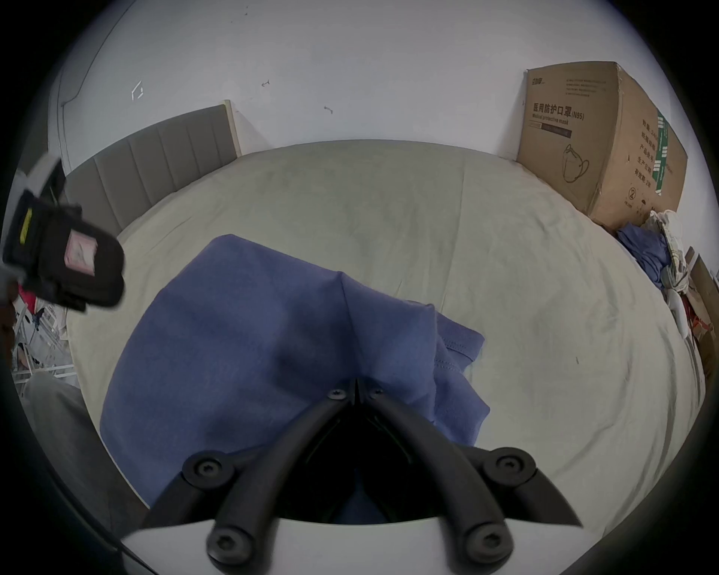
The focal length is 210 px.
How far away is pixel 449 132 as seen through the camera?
751 millimetres

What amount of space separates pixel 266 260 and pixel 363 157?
0.504m

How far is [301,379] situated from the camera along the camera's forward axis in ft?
0.389

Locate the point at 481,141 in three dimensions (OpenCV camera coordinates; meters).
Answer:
(0.567, -0.685, 0.735)

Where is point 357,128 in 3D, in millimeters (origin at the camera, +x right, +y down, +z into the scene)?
(-9, -761, 834)

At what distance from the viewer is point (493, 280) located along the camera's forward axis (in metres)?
0.173

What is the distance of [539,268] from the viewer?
181 millimetres

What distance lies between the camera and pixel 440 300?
16.0 cm

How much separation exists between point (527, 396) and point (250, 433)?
0.570 feet

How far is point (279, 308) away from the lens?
13.4 centimetres

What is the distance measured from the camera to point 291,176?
1.389 feet

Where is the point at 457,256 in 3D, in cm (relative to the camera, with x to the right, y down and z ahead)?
(9.8, -3.2, 19.7)

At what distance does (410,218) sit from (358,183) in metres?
0.152

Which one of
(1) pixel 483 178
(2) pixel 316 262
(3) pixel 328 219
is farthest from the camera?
(1) pixel 483 178

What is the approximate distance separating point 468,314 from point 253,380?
0.158 m

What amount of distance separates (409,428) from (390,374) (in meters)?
0.040

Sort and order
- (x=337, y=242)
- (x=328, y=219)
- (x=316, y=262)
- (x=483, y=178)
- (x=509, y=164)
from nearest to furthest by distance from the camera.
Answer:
(x=316, y=262), (x=337, y=242), (x=328, y=219), (x=483, y=178), (x=509, y=164)

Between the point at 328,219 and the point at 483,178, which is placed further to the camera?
the point at 483,178

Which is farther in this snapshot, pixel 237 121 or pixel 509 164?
pixel 237 121

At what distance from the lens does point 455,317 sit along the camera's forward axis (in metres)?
0.149

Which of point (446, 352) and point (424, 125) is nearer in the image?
point (446, 352)

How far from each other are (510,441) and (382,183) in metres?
0.384

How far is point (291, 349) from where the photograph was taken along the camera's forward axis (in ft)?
0.413
